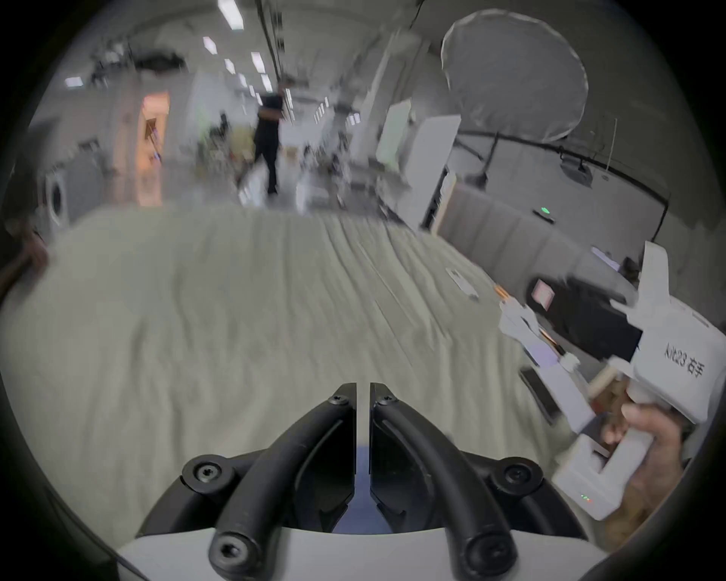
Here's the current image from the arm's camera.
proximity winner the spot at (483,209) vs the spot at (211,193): the spot at (483,209)
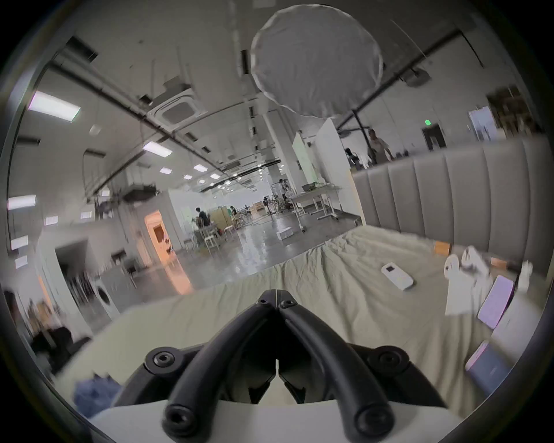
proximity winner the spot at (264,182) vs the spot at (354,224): the spot at (354,224)
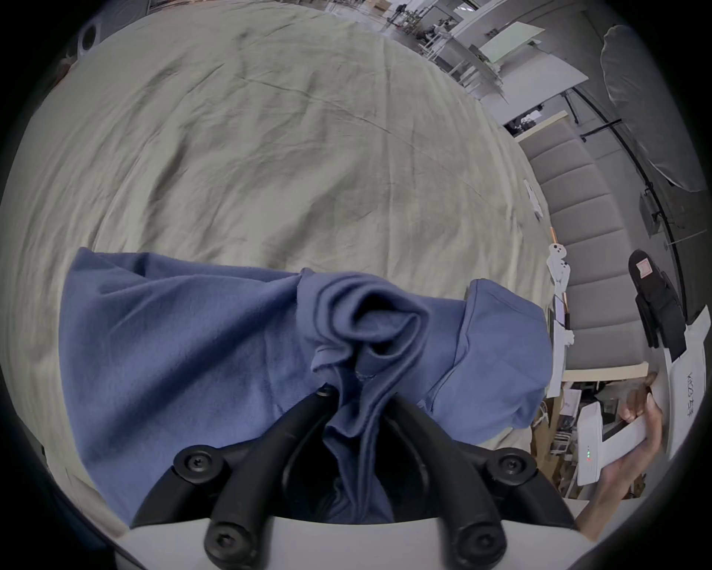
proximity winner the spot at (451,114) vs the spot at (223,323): the spot at (223,323)
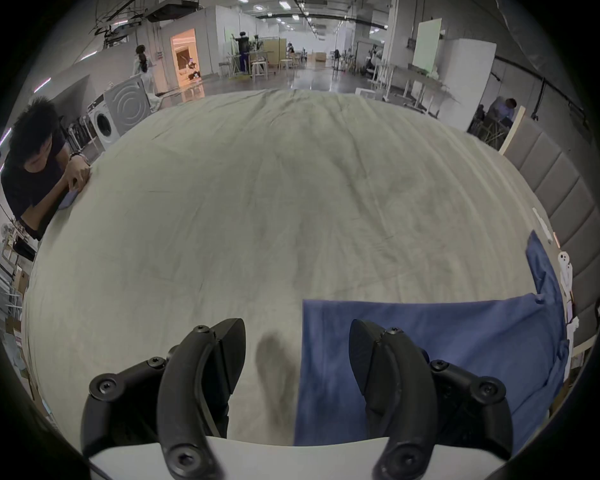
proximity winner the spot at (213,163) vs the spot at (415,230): the spot at (415,230)
